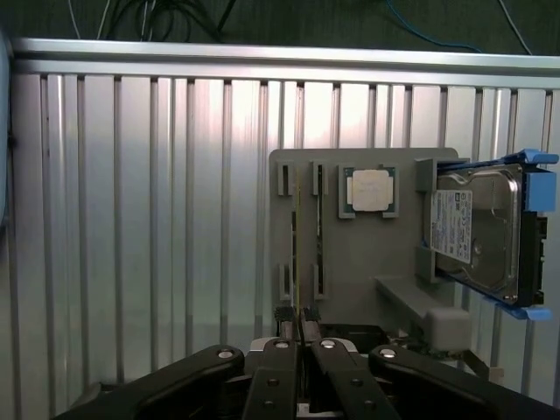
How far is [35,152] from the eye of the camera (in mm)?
374

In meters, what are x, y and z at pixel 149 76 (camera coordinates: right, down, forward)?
(-0.141, -0.150, 0.373)

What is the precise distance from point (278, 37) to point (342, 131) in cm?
98.7

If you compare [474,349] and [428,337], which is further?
[474,349]

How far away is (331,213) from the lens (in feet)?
1.228

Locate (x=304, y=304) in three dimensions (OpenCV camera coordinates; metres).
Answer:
(0.027, 0.100, 0.379)

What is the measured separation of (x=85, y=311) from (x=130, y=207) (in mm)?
131

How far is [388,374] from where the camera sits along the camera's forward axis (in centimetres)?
9.6

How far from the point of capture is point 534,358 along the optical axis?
0.404 m

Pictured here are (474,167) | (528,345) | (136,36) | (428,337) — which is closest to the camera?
(428,337)

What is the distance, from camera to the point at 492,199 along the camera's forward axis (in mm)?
256

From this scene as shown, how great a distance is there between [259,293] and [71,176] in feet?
0.806

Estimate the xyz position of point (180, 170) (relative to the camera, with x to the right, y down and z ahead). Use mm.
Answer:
(-108, -48, 379)

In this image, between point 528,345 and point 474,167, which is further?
point 528,345

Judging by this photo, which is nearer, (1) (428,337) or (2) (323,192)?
(1) (428,337)

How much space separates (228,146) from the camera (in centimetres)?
37.8

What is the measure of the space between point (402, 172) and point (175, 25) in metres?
1.145

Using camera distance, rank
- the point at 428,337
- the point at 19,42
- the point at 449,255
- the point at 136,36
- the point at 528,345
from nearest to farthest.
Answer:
1. the point at 428,337
2. the point at 449,255
3. the point at 19,42
4. the point at 528,345
5. the point at 136,36

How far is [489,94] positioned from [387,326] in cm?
28.3

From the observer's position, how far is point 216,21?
1.202 meters

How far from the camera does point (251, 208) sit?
38.2cm

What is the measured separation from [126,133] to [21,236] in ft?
0.543

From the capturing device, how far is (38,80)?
1.211 feet
